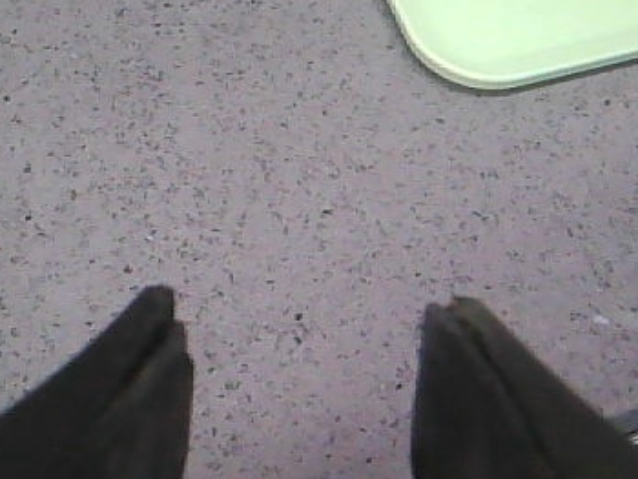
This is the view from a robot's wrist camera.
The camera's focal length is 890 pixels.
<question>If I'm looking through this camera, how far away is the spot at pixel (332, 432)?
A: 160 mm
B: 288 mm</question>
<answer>B</answer>
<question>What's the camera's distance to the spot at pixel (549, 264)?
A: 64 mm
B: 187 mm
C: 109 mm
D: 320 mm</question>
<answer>D</answer>
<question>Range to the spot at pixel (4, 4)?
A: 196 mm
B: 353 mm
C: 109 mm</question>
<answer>B</answer>
